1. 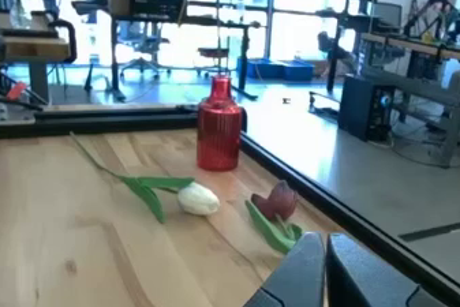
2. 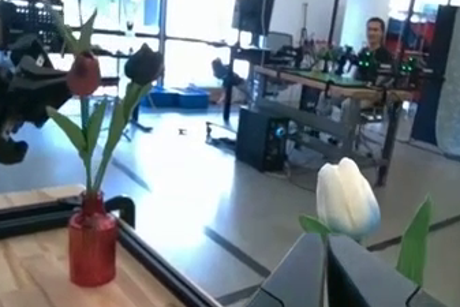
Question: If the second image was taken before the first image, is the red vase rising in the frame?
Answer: Yes.

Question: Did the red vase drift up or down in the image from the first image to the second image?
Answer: Down.

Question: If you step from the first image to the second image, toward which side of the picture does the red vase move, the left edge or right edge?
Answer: Left edge.

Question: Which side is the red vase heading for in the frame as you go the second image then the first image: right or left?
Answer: Right.

